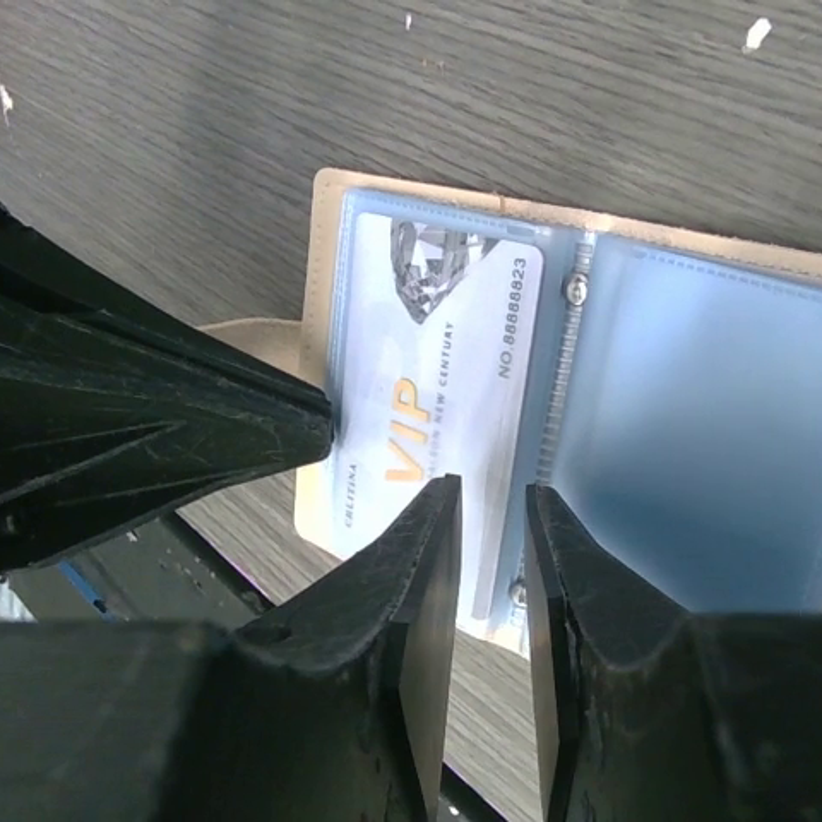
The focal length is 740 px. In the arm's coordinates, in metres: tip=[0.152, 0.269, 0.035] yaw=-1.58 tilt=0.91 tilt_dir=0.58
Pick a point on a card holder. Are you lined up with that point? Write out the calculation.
Card holder: at (696, 398)
Spot straight below the gripper: (522, 484)
Offset right in the image ~ 0.037 m
Offset up in the image ~ 0.021 m
Image right, in the arm's axes = (cos(yaw), sin(yaw)) = (cos(-1.58), sin(-1.58)) = (-0.009, -1.000)
Image up, in the arm's axes = (-sin(yaw), cos(yaw)) = (1.000, -0.009)
Move = offset right * image right + offset up * image up = 0.037 * (-0.009, -1.000) + 0.021 * (1.000, -0.009) = (0.021, -0.037) m
New position = tip + move = (0.152, 0.269) + (0.021, -0.037) = (0.173, 0.232) m
Distance to move = sqrt(0.021**2 + (-0.037)**2) = 0.043 m
Lined up (within 0.02 m)? 0.043 >= 0.02, so no
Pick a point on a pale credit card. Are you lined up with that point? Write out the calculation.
Pale credit card: at (444, 283)
Spot straight below the gripper: (522, 484)
Offset right in the image ~ -0.020 m
Offset up in the image ~ 0.043 m
Image right, in the arm's axes = (cos(yaw), sin(yaw)) = (cos(-1.58), sin(-1.58)) = (-0.009, -1.000)
Image up, in the arm's axes = (-sin(yaw), cos(yaw)) = (1.000, -0.009)
Move = offset right * image right + offset up * image up = -0.020 * (-0.009, -1.000) + 0.043 * (1.000, -0.009) = (0.043, 0.020) m
New position = tip + move = (0.152, 0.269) + (0.043, 0.020) = (0.195, 0.289) m
Distance to move = sqrt(0.043**2 + 0.020**2) = 0.047 m
Lined up (within 0.02 m)? 0.047 >= 0.02, so no
